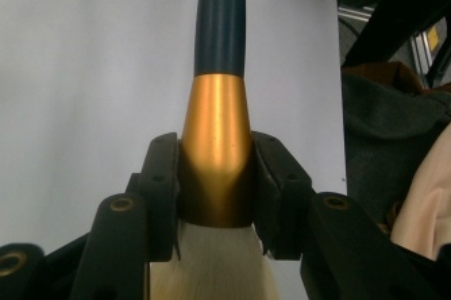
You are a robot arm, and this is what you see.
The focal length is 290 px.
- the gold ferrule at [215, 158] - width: 1.9cm
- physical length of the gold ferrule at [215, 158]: 3.9cm
